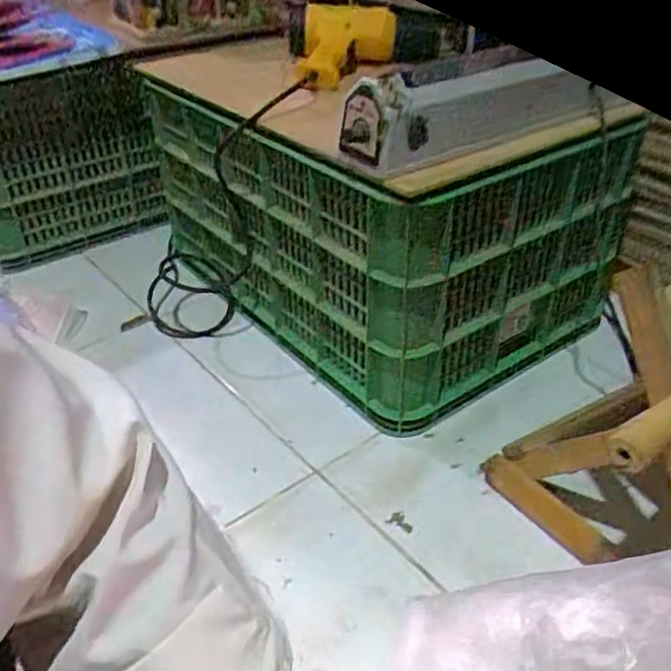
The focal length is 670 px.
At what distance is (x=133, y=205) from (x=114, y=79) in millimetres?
282

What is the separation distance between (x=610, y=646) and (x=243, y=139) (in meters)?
0.657

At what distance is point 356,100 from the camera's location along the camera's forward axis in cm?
62.4

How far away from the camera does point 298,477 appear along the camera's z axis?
2.484ft

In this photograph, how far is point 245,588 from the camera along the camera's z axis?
0.271 meters

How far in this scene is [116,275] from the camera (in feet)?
3.908

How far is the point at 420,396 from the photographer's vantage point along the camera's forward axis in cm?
79.5

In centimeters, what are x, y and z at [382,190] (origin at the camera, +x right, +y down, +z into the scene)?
(4.4, -13.6, 62.7)

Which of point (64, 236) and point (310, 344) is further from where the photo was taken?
point (64, 236)

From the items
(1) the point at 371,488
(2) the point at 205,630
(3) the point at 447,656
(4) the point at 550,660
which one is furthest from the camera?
(1) the point at 371,488

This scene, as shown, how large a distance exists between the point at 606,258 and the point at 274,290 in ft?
1.460

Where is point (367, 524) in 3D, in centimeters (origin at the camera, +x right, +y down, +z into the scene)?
(3.4, 20.0, 71.0)

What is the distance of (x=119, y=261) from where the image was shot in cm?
121.2

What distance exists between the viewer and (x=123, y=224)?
4.280 ft

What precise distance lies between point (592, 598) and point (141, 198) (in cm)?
109.1

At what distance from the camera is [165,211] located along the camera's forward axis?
1.170 metres

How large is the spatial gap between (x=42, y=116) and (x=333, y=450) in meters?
0.725

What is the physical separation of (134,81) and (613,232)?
0.732 meters

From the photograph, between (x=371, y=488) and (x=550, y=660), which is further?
(x=371, y=488)

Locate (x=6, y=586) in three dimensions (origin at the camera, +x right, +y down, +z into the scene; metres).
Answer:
(-0.106, 0.081, 0.216)

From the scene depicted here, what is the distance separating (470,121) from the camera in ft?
2.173

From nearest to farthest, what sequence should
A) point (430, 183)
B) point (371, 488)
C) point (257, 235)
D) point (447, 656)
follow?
1. point (447, 656)
2. point (430, 183)
3. point (371, 488)
4. point (257, 235)

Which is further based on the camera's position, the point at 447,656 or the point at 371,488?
the point at 371,488
